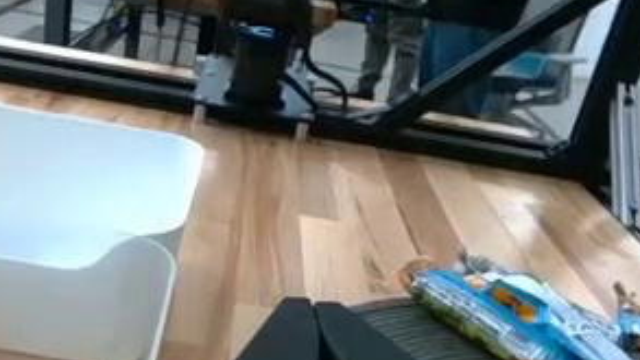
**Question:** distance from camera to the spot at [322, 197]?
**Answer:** 59.4cm

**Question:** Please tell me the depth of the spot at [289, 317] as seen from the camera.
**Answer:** 9.5cm

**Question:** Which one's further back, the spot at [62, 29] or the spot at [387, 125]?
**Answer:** the spot at [62, 29]

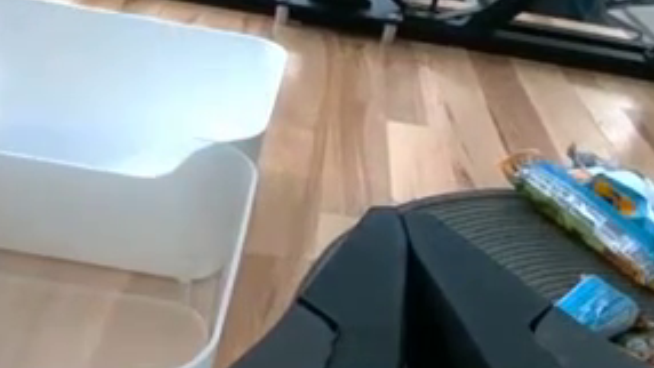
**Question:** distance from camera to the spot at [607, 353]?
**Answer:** 6.5cm

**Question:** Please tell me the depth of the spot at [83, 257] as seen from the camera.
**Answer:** 35.5cm

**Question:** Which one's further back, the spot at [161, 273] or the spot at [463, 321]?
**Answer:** the spot at [161, 273]

